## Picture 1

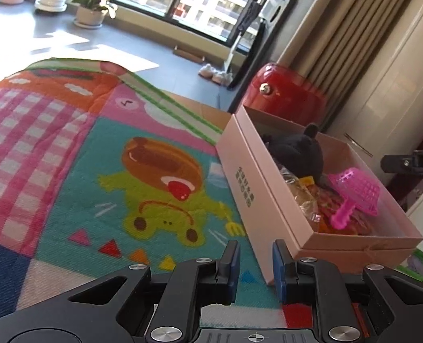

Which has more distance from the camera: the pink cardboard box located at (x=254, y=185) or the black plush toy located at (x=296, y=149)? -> Of the black plush toy located at (x=296, y=149) and the pink cardboard box located at (x=254, y=185), the more distant from the viewpoint is the black plush toy.
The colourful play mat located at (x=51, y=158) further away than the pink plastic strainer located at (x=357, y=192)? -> Nope
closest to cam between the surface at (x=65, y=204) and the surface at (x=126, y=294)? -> Of the two, the surface at (x=65, y=204) and the surface at (x=126, y=294), the one nearest the camera is the surface at (x=126, y=294).
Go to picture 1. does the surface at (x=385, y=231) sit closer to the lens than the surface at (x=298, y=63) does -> Yep
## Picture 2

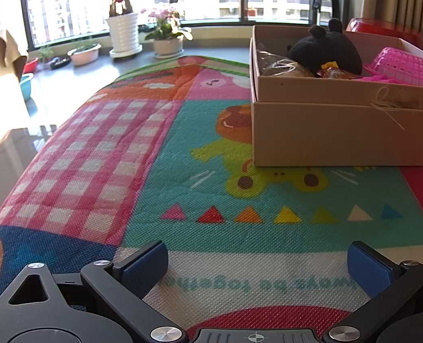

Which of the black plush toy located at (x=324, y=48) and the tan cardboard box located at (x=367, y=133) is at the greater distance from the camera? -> Of the black plush toy located at (x=324, y=48) and the tan cardboard box located at (x=367, y=133), the more distant from the viewpoint is the black plush toy.
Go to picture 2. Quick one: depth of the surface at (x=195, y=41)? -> Measured from the camera, the surface at (x=195, y=41) is 2711 millimetres away.
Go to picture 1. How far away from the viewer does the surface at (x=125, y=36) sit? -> Relative to the camera, the surface at (x=125, y=36) sits at a depth of 2402 millimetres.
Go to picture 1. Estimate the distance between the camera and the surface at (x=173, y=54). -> The surface at (x=173, y=54) has a depth from the camera of 2516 millimetres.
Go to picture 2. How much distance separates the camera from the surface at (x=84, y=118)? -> The surface at (x=84, y=118) sits 313 millimetres from the camera.
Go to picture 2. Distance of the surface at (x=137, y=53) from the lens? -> Relative to the camera, the surface at (x=137, y=53) sits at a depth of 2703 millimetres.
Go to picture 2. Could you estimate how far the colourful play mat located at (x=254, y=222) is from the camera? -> The range from the camera to the colourful play mat located at (x=254, y=222) is 178 millimetres.
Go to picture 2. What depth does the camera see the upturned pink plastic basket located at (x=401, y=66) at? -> The upturned pink plastic basket located at (x=401, y=66) appears at a camera distance of 239 millimetres.
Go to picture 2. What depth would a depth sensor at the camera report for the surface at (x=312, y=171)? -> The surface at (x=312, y=171) appears at a camera distance of 212 millimetres.
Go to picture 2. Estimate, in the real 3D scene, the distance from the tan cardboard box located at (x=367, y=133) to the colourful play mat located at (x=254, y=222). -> The distance of the tan cardboard box located at (x=367, y=133) from the colourful play mat located at (x=254, y=222) is about 102 millimetres.
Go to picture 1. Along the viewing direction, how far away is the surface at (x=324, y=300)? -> The z-distance from the camera to the surface at (x=324, y=300) is 71 millimetres.
